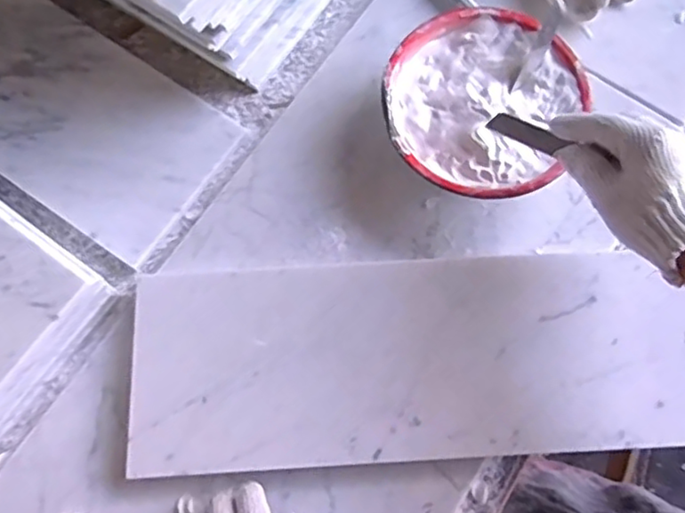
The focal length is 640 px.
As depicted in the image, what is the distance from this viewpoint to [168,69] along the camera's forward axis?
0.60m

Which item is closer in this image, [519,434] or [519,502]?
[519,434]

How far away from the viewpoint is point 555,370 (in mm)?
488

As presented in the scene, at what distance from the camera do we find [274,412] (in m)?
0.49

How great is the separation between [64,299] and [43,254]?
4.0 centimetres

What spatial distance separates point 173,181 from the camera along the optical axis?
562 mm

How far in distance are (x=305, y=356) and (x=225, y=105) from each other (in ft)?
0.80

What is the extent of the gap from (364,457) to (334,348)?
0.08 meters

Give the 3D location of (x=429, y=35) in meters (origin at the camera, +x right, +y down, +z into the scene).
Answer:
(0.074, -0.190, 0.533)

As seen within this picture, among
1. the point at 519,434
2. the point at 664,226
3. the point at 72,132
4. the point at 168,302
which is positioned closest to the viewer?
the point at 664,226

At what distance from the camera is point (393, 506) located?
489 mm

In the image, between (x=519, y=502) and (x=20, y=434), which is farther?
(x=519, y=502)

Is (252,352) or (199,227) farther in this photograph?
(199,227)

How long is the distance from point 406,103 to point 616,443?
0.32m

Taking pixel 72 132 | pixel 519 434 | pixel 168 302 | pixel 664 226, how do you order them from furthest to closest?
pixel 72 132 > pixel 168 302 > pixel 519 434 > pixel 664 226

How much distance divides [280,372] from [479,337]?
0.15 metres

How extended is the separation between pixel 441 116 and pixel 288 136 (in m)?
0.14

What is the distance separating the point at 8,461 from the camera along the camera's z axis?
0.52 metres

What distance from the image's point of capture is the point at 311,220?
0.54 metres

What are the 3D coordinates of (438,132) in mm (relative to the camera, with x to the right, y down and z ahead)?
(79, -103, 516)

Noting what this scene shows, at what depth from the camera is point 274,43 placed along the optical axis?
0.57 m

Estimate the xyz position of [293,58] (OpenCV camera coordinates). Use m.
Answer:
(-0.045, -0.186, 0.595)

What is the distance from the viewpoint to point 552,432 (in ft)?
1.57
